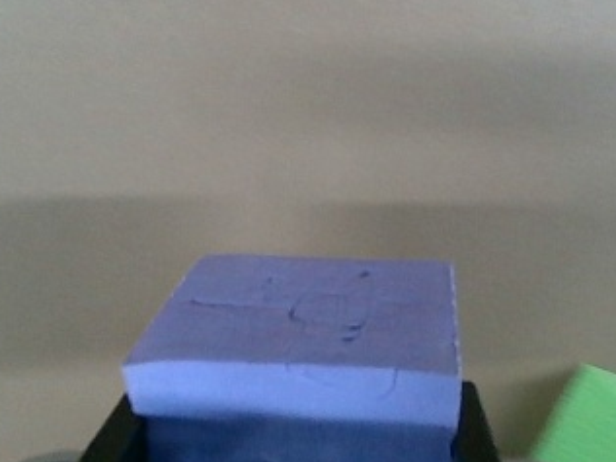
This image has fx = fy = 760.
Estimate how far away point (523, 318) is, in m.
0.32
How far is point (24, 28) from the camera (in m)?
0.26
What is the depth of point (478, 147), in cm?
30.3
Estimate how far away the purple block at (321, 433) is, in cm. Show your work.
Real size: about 5.2 cm
Endpoints: (149, 433), (453, 433)
Size in pixels = 453 - 149 = 304 px
Distance = focal length * real size / size in pixels = 760 * 5.2 / 304 = 13.0 cm
